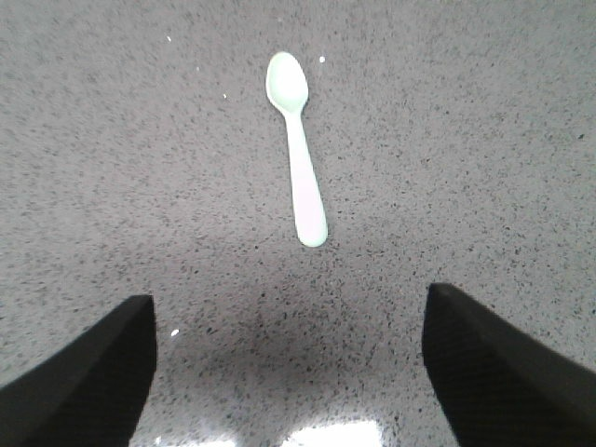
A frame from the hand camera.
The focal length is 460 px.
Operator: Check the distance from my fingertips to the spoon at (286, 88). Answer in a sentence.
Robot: The Euclidean distance from the gripper fingertips to the spoon at (286, 88) is 0.265 m.
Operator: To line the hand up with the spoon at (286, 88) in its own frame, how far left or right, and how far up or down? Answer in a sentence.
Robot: The gripper should go 0.003 m to the right and 0.024 m up.
